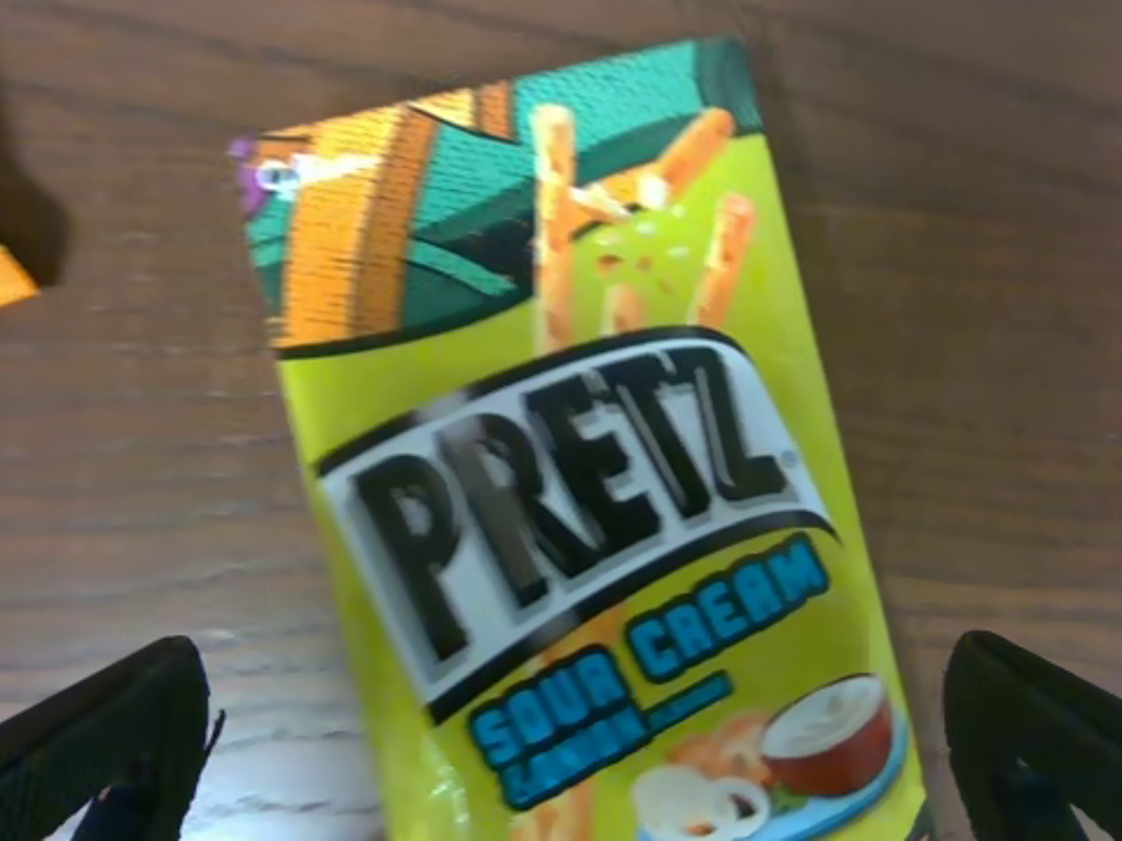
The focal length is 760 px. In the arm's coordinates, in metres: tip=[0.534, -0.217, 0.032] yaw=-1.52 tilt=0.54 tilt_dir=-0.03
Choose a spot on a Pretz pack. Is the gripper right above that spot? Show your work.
Pretz pack: at (571, 468)
Where the gripper would land: (559, 683)
Gap right in the picture ≈ 0.000 m
Gap up in the picture ≈ 0.029 m
Picture right, in the arm's axes = (cos(yaw), sin(yaw)) = (cos(-1.52), sin(-1.52)) = (0.051, -0.999)
Picture up, in the arm's axes = (-sin(yaw), cos(yaw)) = (0.999, 0.051)
Move = gap right × picture right + gap up × picture up = 0.000 × (0.051, -0.999) + 0.029 × (0.999, 0.051) = (0.029, 0.001) m
New position = tip + move = (0.534, -0.217) + (0.029, 0.001) = (0.563, -0.216) m
Length of the move = √(0.029² + 0.001²) = 0.029 m
Lined up (within 0.02 m)? 0.029 ≥ 0.02, so no
